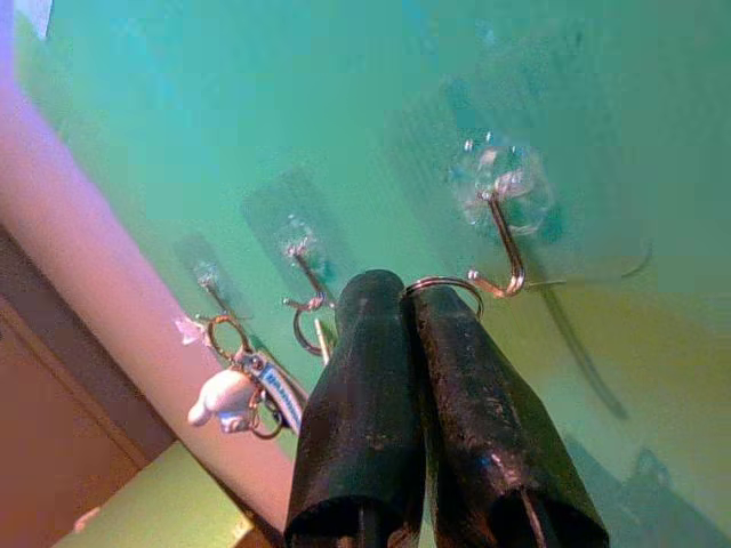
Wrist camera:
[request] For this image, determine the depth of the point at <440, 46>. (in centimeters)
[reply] approximately 9.5 cm
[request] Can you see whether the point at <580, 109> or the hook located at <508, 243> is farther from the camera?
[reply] the hook located at <508, 243>
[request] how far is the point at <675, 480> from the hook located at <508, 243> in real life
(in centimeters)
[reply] approximately 7.6 cm
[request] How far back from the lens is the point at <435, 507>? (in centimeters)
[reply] approximately 6.3 cm
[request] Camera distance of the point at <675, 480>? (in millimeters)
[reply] approximately 117 mm
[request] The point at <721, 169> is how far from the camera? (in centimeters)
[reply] approximately 7.7 cm
